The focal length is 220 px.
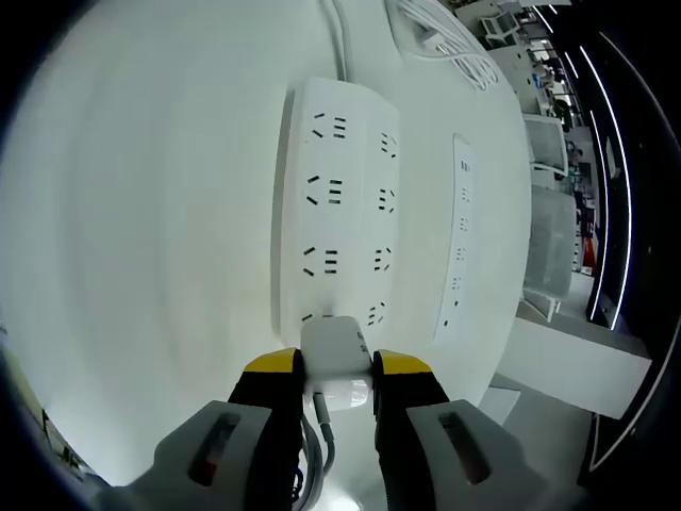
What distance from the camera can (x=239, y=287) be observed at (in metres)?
0.147

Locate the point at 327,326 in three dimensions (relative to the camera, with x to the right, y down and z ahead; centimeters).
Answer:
(-0.7, 4.1, 12.4)

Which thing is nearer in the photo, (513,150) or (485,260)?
(485,260)

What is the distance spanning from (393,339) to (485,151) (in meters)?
0.359

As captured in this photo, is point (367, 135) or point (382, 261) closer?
point (367, 135)

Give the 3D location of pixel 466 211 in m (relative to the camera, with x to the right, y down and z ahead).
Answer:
(0.187, -0.063, 0.289)

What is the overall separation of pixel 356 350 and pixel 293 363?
0.107ft

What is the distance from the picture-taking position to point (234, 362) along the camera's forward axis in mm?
151

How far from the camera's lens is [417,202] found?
0.226m

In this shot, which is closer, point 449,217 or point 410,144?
point 410,144

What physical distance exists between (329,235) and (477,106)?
0.398m

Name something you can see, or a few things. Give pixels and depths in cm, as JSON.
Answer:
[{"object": "white power strip", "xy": [336, 217], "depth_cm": 14.5}, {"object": "white charger", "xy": [336, 353], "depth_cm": 10.1}]

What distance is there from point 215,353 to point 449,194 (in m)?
0.306

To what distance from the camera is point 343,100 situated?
133 millimetres

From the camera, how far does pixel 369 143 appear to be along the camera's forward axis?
0.482ft

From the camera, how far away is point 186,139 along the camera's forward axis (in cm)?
10.9

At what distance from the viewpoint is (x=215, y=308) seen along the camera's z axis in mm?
139

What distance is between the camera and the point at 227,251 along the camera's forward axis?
0.455 ft
